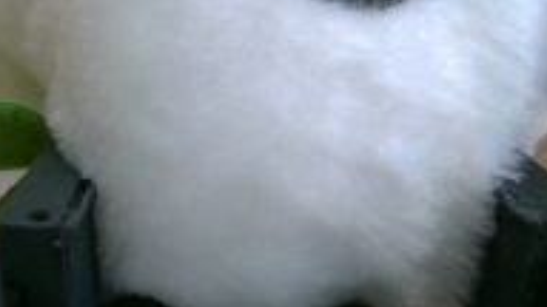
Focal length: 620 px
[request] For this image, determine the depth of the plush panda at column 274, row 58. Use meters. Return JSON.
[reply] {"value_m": 0.081}
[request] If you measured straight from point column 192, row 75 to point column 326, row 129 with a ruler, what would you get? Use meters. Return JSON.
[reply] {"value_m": 0.019}
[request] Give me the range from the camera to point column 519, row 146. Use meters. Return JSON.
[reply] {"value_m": 0.084}
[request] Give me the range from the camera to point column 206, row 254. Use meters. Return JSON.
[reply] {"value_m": 0.087}
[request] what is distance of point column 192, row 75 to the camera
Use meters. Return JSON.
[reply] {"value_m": 0.081}
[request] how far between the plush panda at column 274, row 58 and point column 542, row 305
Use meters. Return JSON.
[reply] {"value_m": 0.044}
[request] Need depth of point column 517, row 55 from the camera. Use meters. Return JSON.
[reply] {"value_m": 0.088}
